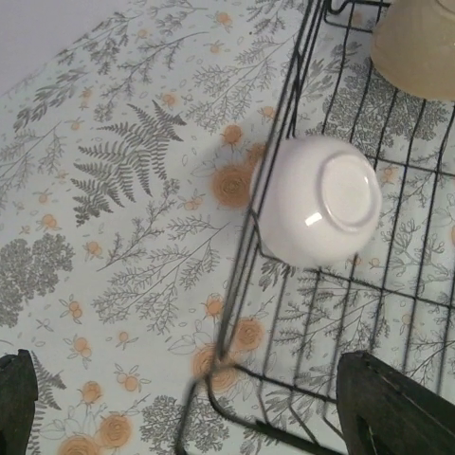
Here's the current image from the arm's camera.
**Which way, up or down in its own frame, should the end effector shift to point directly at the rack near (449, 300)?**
Down

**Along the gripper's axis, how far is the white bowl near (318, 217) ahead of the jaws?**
Approx. 19.8 cm

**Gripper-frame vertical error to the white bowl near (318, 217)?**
Down: 4.6 cm

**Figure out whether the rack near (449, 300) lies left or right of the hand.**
Right

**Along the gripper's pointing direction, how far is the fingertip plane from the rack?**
Approx. 22.3 cm

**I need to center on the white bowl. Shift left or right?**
Right

